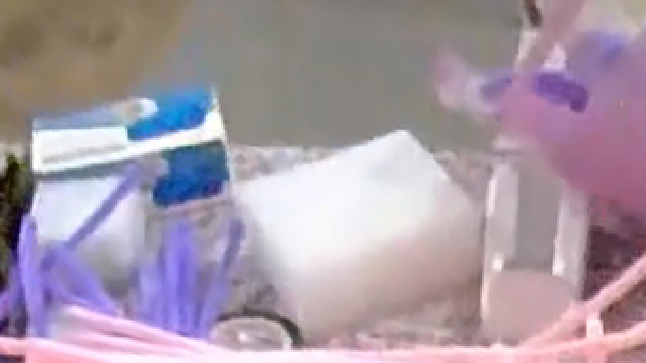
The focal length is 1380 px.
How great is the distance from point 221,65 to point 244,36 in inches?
2.60

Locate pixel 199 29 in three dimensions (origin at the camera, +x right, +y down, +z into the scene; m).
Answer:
(-0.218, -0.271, 2.500)

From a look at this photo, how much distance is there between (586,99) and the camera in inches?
26.17

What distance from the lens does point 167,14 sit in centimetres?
248.8

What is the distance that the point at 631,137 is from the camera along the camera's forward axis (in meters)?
0.656

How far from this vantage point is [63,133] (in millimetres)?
807

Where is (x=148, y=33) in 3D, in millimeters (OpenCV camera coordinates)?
(-305, -260, 2476)

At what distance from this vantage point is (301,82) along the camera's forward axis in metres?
2.586

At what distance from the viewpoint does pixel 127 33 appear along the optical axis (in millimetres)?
2472

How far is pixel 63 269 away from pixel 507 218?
22.0 cm

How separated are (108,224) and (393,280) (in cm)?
14.6

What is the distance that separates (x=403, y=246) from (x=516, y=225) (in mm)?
66

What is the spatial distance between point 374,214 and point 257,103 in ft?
6.157

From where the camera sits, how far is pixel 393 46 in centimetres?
263.1

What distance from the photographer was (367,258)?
67.9 centimetres

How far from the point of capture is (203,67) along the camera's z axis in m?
2.491

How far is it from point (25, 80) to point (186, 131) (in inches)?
66.09

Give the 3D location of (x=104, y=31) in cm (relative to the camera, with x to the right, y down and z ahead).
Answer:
(-37.6, -26.1, 245.6)
